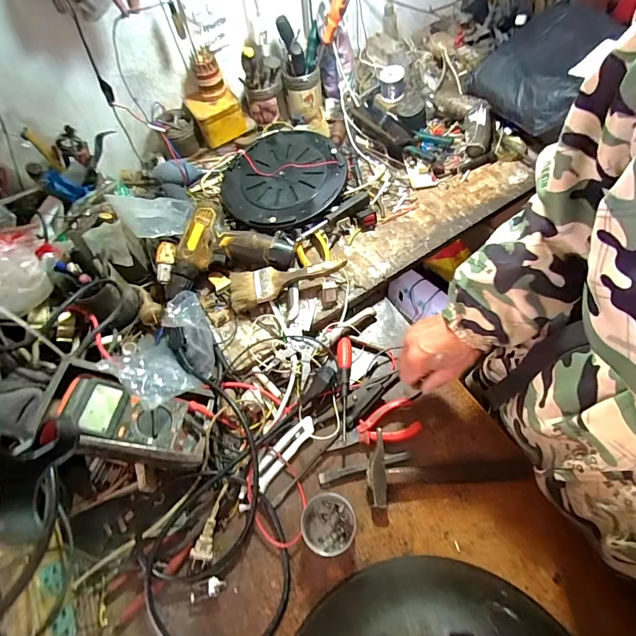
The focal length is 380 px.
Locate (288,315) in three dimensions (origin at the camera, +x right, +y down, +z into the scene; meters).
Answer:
(-0.048, -0.003, 0.619)

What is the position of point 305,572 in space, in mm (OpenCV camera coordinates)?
(-15, 314, 470)

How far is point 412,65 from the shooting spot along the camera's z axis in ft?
2.918

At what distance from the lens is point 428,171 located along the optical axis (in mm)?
762

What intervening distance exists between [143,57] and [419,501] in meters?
0.931

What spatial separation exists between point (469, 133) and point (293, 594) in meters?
0.861

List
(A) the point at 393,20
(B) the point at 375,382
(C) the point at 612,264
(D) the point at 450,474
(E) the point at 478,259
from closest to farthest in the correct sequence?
(C) the point at 612,264 < (E) the point at 478,259 < (D) the point at 450,474 < (B) the point at 375,382 < (A) the point at 393,20

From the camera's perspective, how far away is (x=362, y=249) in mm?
694

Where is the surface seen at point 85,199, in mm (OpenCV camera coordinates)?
(-432, -220, 709)

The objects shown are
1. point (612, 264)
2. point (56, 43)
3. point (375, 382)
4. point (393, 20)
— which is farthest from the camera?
point (393, 20)

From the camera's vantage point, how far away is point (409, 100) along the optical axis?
2.800 feet

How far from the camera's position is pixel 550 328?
42.4 cm

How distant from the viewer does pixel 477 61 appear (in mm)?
903

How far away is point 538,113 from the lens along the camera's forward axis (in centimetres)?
71.9

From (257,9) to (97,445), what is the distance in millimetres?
905

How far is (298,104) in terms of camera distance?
2.874 ft

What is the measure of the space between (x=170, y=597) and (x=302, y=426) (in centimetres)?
26.0

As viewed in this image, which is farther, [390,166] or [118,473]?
[390,166]

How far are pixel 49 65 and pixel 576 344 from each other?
3.075 feet

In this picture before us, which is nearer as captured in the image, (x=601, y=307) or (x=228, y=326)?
(x=601, y=307)

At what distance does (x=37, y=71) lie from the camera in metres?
0.690

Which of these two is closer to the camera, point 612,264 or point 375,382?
point 612,264

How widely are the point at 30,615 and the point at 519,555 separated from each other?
1.717 feet
